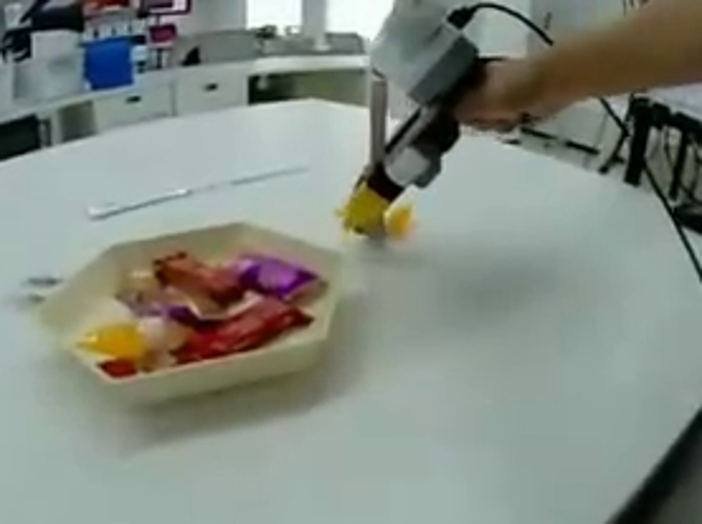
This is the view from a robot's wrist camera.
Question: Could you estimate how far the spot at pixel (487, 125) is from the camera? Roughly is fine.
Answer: Approx. 42 cm

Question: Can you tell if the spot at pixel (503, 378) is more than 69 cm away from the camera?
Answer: No

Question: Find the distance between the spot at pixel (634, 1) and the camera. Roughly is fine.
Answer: Approx. 78 cm

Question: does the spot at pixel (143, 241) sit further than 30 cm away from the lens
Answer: Yes

